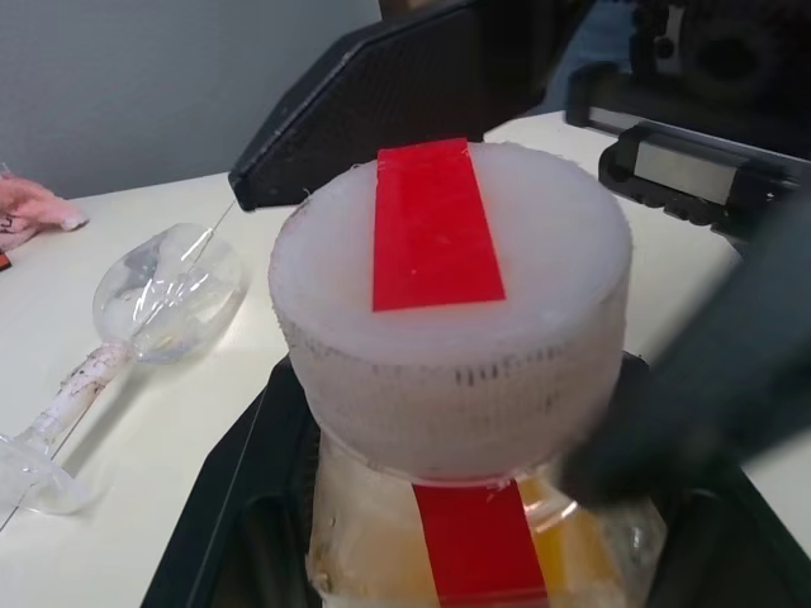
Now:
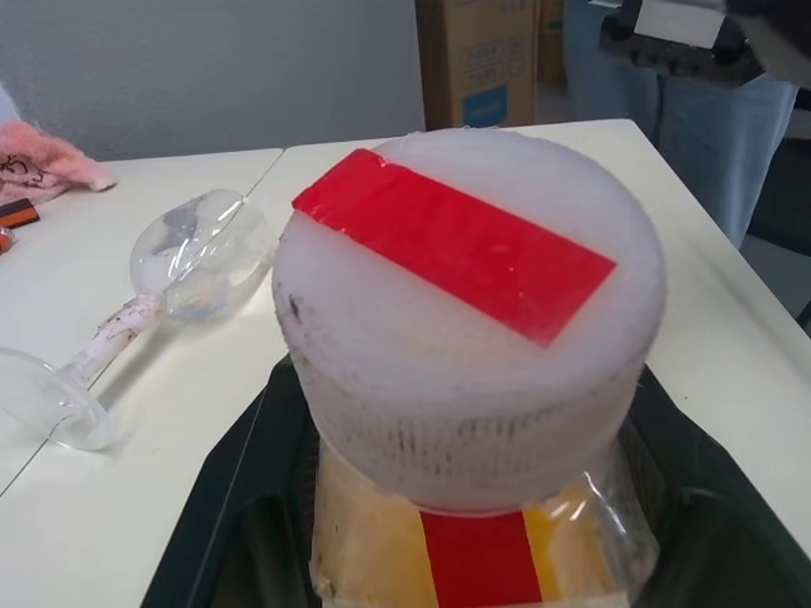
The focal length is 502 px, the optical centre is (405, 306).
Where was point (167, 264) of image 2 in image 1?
[132, 307]
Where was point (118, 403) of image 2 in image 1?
[91, 459]
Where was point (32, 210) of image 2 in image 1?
[3, 257]
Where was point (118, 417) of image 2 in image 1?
[91, 475]
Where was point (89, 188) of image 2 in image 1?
[60, 228]
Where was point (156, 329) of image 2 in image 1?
[128, 376]
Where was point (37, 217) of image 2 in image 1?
[9, 263]
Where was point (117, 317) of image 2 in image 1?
[80, 370]
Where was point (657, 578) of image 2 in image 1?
on the gripper
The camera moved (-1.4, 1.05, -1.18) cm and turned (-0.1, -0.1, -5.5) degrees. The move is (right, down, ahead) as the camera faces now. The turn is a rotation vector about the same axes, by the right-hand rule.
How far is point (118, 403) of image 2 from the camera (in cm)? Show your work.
Same point in image 1: (91, 459)
Lens distortion: small
With the camera's turn undone = (91, 459) rotated by (0.1, 0.1, 5.5) degrees = (79, 427)
Parallax in x = 79 - 118 = -39 px
Pixels from centre = 79 - 405 = -326 px
Depth = (focal length · move right - pixels from centre · move ahead) / parallax = (502 · (-1.4) - (-326) · (-1.18)) / (-39) = (-702.8 - 384.68) / (-39) = -1087.48 / (-39) = 27.9 cm
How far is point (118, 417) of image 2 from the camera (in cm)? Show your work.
Same point in image 1: (91, 475)
Lens distortion: small
With the camera's turn undone = (91, 475) rotated by (0.1, 0.1, 5.5) degrees = (78, 443)
Parallax in x = 78 - 118 = -40 px
Pixels from centre = 78 - 405 = -327 px
Depth = (focal length · move right - pixels from centre · move ahead) / parallax = (502 · (-1.4) - (-327) · (-1.18)) / (-40) = (-702.8 - 385.86) / (-40) = -1088.66 / (-40) = 27.2 cm
